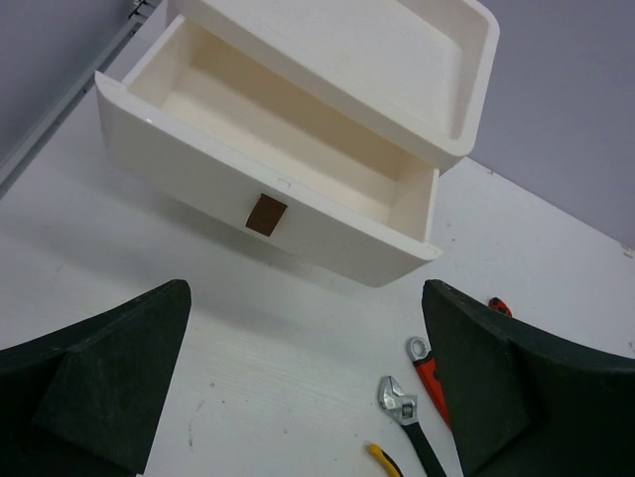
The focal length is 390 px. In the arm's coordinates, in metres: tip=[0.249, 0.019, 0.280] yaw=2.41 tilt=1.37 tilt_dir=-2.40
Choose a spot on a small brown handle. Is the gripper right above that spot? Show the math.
Small brown handle: at (265, 215)
Where the gripper would land: (194, 378)
Error right in the picture: about 0.008 m
Error up in the picture: about 0.087 m
Picture right, in the arm's axes = (cos(yaw), sin(yaw)) = (cos(2.41), sin(2.41)) = (-0.744, 0.668)
Picture up, in the arm's axes = (-sin(yaw), cos(yaw)) = (-0.668, -0.744)
Move = error right * picture right + error up * picture up = 0.008 * (-0.744, 0.668) + 0.087 * (-0.668, -0.744) = (-0.064, -0.059) m
New position = tip + move = (0.249, 0.019) + (-0.064, -0.059) = (0.185, -0.040) m
Distance to move = sqrt((-0.064)^2 + (-0.059)^2) = 0.087 m
Lined up (within 0.02 m)? 0.087 >= 0.02, so no
